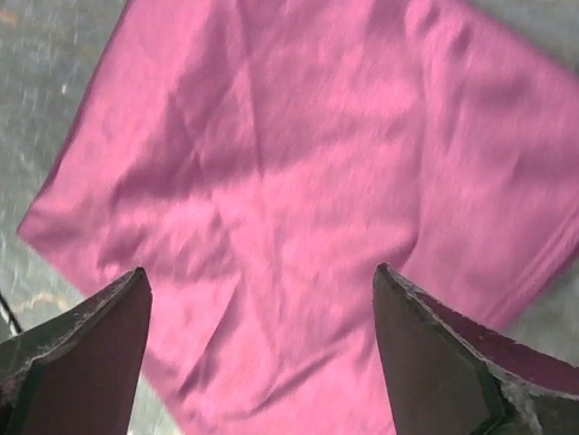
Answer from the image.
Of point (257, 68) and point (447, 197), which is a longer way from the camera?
point (257, 68)
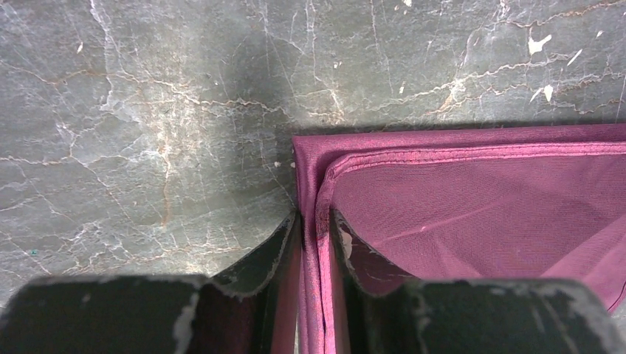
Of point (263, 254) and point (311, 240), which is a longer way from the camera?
point (311, 240)
